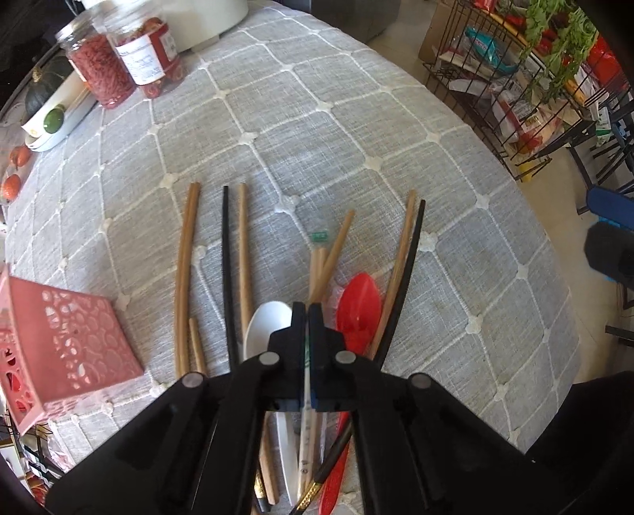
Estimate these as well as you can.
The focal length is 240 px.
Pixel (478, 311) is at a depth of 13.9 cm.
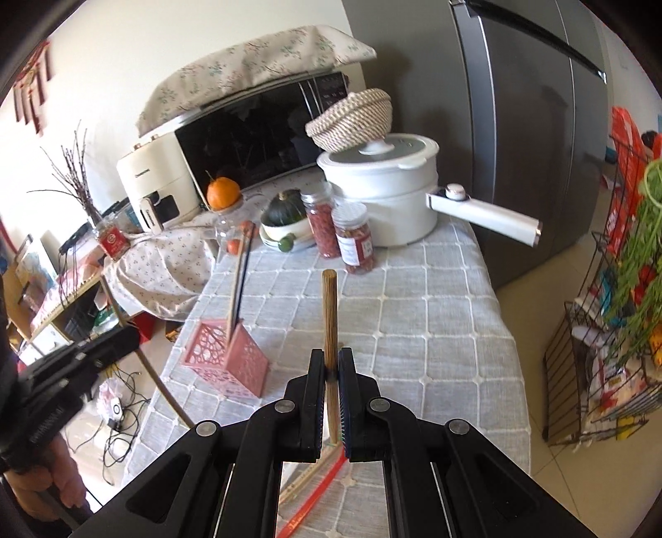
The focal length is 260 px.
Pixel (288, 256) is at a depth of 54.9 cm.
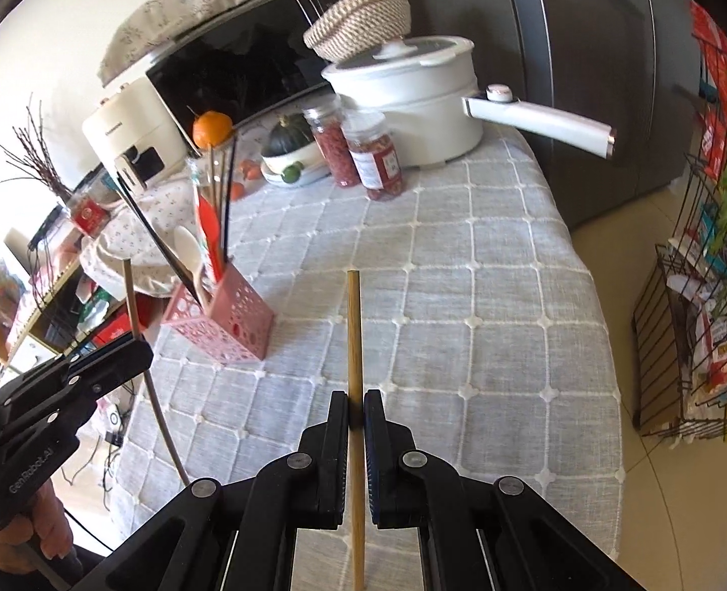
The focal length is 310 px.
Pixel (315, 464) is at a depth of 7.6 cm.
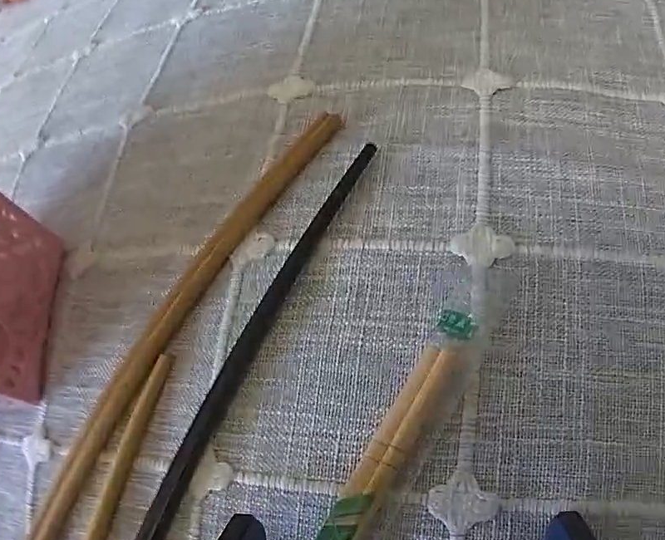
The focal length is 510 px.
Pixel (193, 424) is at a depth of 13.5 cm.
